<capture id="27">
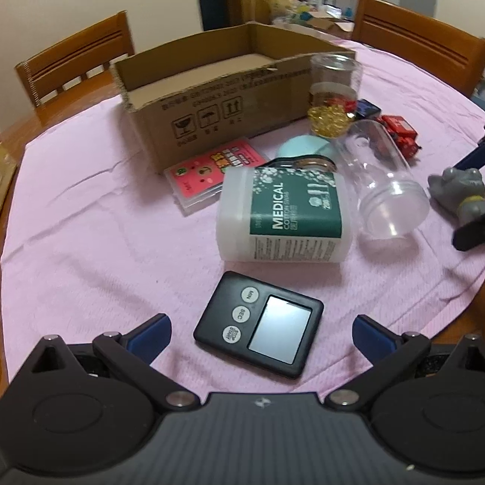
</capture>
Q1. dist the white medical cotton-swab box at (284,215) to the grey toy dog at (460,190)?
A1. Around 15.9 cm, point to point.

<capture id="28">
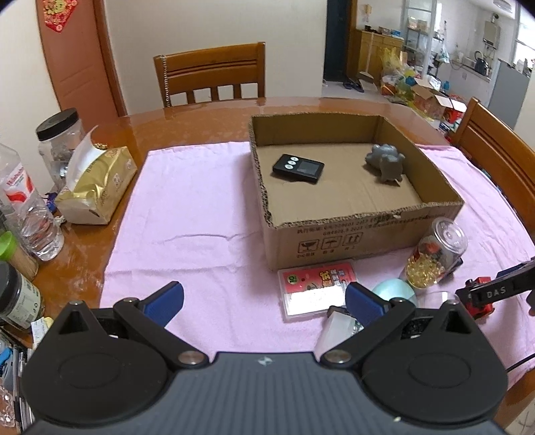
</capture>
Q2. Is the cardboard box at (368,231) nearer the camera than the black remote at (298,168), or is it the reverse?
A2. The cardboard box is nearer.

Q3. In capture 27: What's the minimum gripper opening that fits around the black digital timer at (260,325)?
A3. About 6.7 cm, judging by the image.

